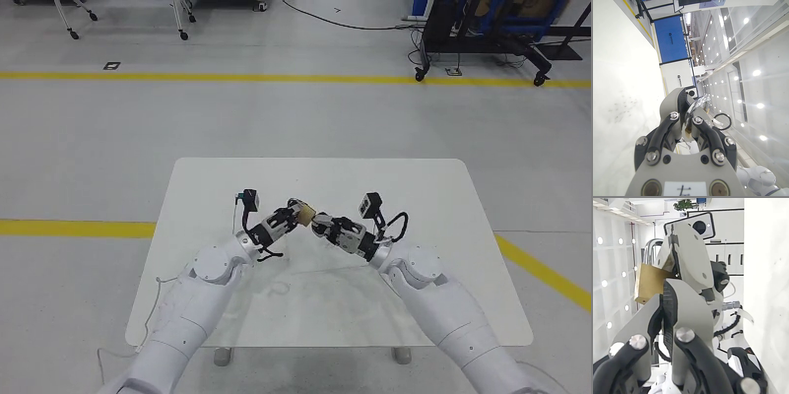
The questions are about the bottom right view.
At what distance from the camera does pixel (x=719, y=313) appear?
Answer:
9.3in
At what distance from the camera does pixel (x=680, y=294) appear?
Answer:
4.6in
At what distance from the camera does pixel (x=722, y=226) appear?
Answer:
87.7in
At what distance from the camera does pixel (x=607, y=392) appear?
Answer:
2.6in
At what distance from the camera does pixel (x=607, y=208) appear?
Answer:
206.2in
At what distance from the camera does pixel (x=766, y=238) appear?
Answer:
17.8in
